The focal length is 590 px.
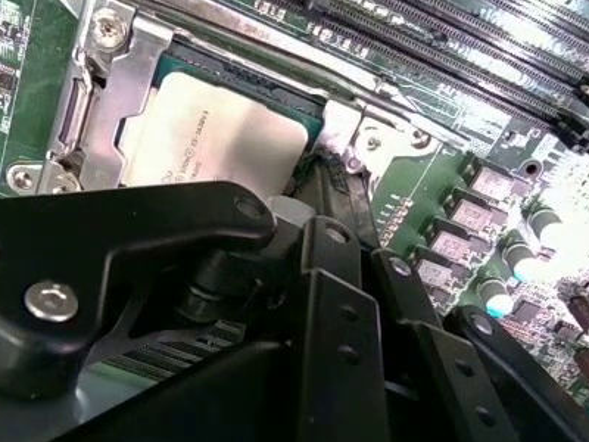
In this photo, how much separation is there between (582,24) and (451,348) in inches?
3.47

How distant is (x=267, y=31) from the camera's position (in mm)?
141

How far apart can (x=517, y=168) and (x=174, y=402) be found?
0.398 ft

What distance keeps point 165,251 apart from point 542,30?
104mm

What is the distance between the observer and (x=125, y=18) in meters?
0.136

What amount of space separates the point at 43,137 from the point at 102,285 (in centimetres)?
9.3

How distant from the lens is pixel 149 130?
0.148 metres

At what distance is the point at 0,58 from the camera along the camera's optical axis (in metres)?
0.147

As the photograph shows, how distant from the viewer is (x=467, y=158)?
0.520ft

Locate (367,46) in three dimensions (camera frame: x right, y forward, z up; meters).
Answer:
(0.018, 0.142, 0.042)

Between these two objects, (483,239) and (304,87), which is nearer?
(304,87)

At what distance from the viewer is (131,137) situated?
0.489 ft

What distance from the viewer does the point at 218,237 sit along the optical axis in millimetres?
104

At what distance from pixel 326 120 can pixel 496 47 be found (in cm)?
4.5

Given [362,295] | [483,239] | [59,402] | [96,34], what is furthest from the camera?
[483,239]

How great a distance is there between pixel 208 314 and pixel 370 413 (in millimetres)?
44

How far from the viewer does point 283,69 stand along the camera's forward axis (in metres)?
0.145

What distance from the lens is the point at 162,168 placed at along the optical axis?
0.152 metres

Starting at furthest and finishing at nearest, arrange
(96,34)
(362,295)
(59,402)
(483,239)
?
(483,239) → (96,34) → (362,295) → (59,402)

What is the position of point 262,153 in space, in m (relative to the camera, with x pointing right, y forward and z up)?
(-0.008, 0.149, 0.017)

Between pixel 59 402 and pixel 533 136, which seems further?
pixel 533 136

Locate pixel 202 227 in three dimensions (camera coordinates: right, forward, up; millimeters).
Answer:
(-16, 102, -1)

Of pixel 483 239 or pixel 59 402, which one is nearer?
pixel 59 402
